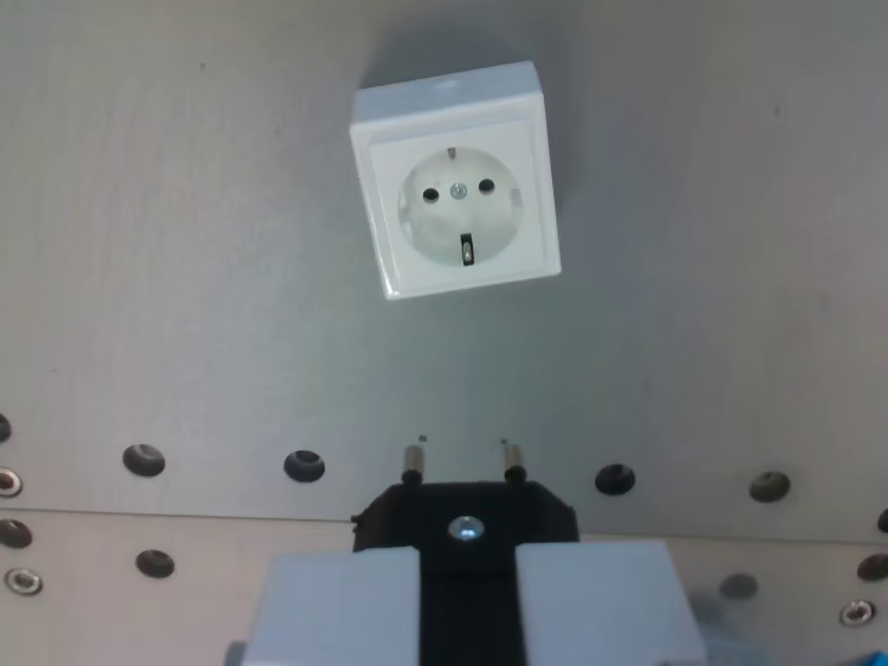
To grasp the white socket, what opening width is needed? I'd put it at 2.3 in.
